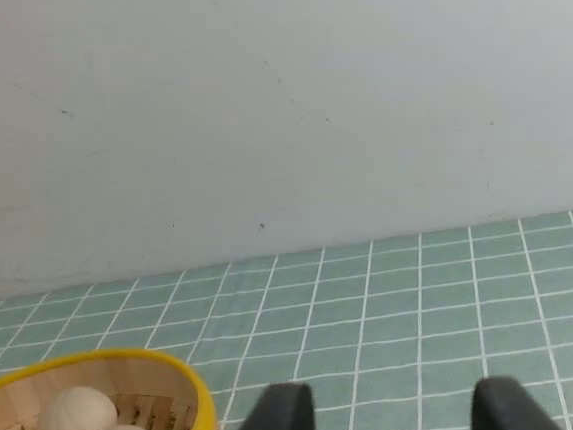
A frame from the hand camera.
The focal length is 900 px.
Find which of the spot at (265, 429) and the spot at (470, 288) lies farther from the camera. the spot at (470, 288)
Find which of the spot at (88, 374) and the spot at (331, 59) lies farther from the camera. the spot at (331, 59)
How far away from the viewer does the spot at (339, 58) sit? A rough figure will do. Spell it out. seven hundred ninety-one millimetres
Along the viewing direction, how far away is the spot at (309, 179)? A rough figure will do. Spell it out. eight hundred fifty-nine millimetres
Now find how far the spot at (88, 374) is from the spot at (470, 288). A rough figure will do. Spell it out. three hundred fourteen millimetres
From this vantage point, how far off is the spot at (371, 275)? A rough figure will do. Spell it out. eight hundred twenty-five millimetres
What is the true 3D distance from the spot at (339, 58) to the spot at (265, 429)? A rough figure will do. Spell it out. seven hundred ten millimetres
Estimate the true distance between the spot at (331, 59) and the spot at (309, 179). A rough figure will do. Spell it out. one hundred twenty-three millimetres
